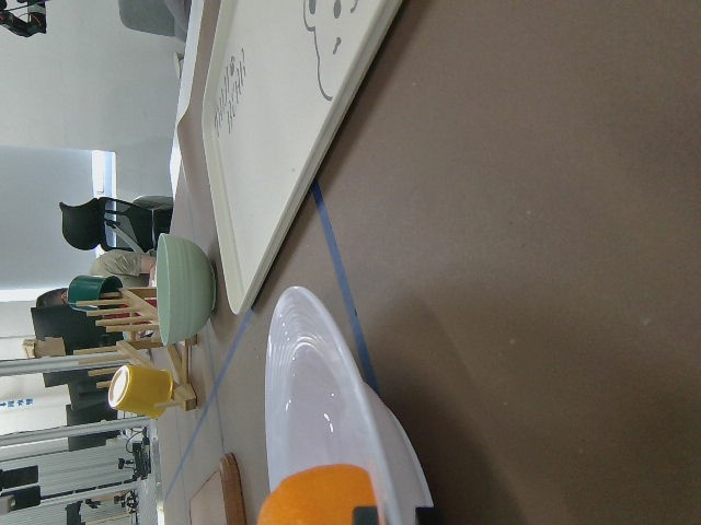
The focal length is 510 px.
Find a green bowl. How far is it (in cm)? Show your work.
Location: (186, 289)
Edge pixels: (186, 240), (186, 338)
Size in the image = 338 - 240 = 98 px
Actual size: about 11.5 cm
Distance = focal length * actual size / size in the image = 510 * 11.5 / 98 = 59.8 cm
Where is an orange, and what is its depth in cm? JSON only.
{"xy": [320, 494], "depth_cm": 18.4}
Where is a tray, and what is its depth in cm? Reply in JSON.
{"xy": [283, 81], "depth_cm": 36.3}
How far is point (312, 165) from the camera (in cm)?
29.8
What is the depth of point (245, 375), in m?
0.492
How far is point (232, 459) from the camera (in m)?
0.537
